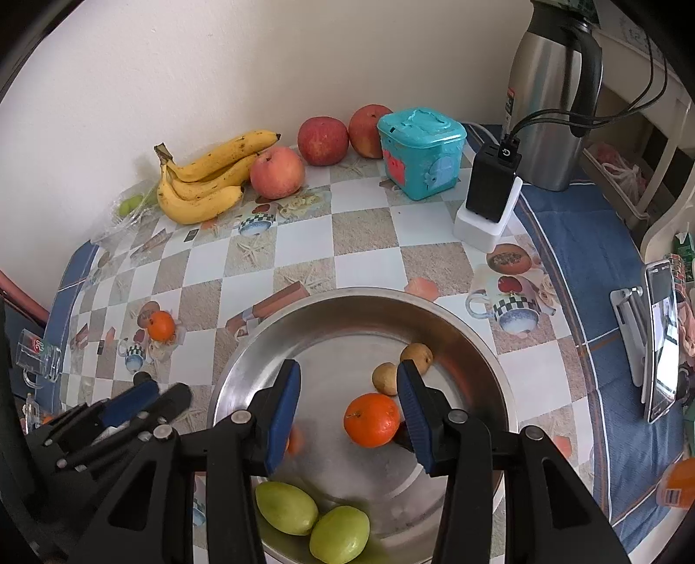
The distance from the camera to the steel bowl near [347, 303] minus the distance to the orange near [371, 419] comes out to 2.2 in.
